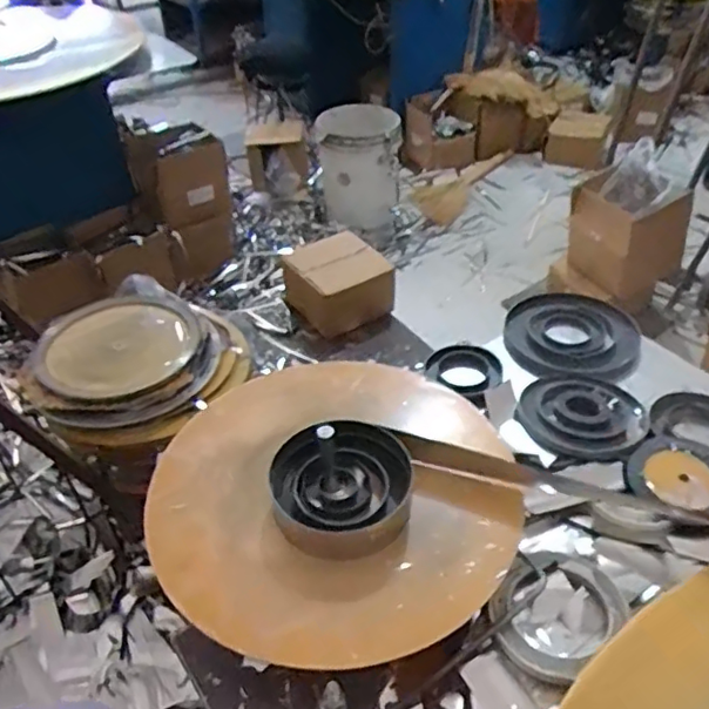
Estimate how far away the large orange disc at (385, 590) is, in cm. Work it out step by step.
Endpoints: (145, 515), (524, 515)
Physical size ≈ 40.7 cm
Size in the image = 524 - 145 = 379 px
Focal length ≈ 670 px
Depth = focal length * physical size / size in the image = 670 * 40.7 / 379 = 71.9 cm
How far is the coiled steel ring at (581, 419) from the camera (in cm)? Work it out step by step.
Endpoints: (516, 406), (647, 433)
Physical size ≈ 17.1 cm
Size in the image = sqrt((647 - 516)^2 + (433 - 406)^2) = 134 px
Depth = focal length * physical size / size in the image = 670 * 17.1 / 134 = 85.5 cm
